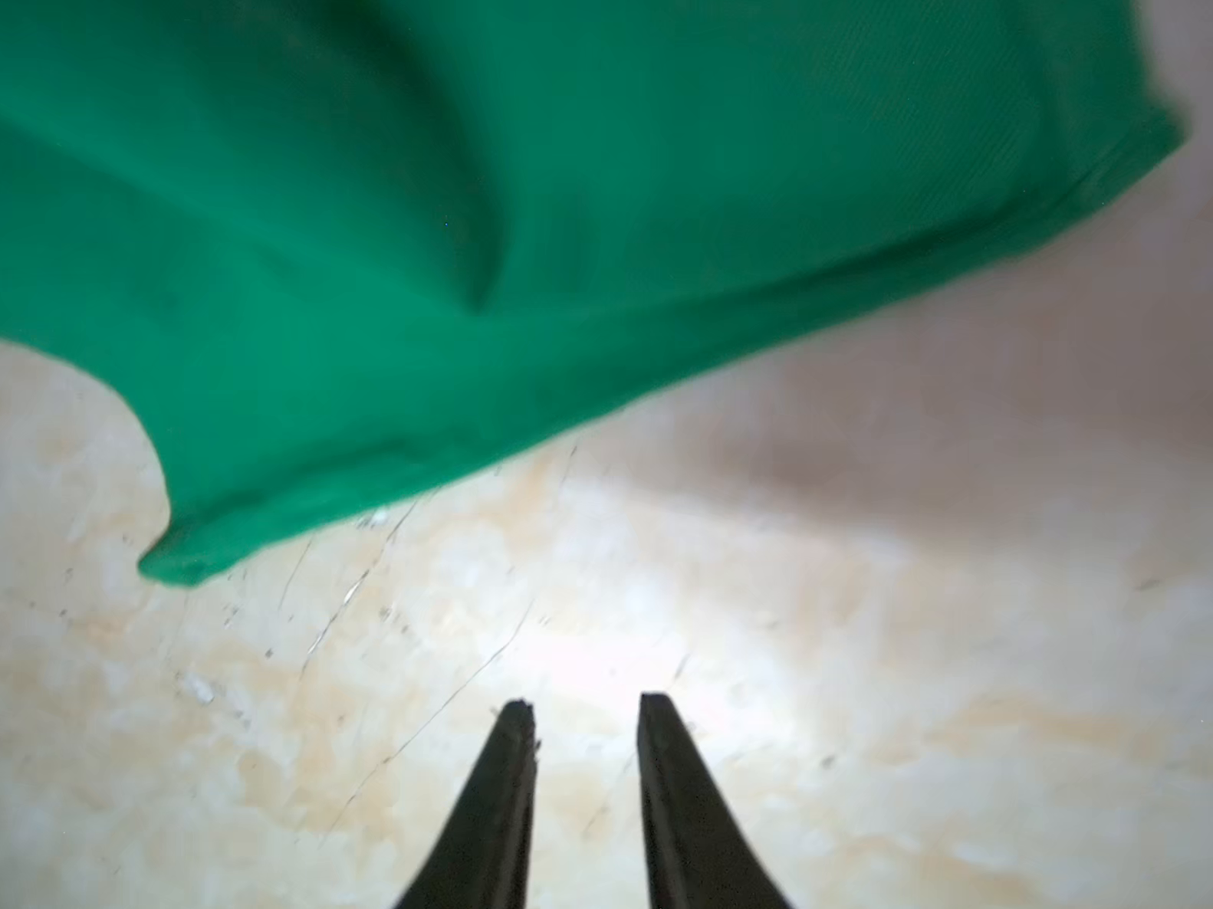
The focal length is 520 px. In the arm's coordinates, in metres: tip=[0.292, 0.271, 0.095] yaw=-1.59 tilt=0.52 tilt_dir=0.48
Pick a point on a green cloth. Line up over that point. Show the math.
Green cloth: at (691, 210)
Going straight down, the gripper lands at: (644, 602)
Gap right in the picture ≈ 0.017 m
Gap up in the picture ≈ 0.115 m
Picture right, in the arm's axes = (cos(yaw), sin(yaw)) = (cos(-1.59), sin(-1.59)) = (-0.019, -1.000)
Picture up, in the arm's axes = (-sin(yaw), cos(yaw)) = (1.000, -0.019)
Move = gap right × picture right + gap up × picture up = 0.017 × (-0.019, -1.000) + 0.115 × (1.000, -0.019) = (0.115, -0.019) m
Target = tip + move = (0.292, 0.271) + (0.115, -0.019) = (0.407, 0.252) m
Distance to move = √(0.115² + (-0.019)²) = 0.117 m
Lined up already (within 0.02 m)? 0.117 ≥ 0.02, so no
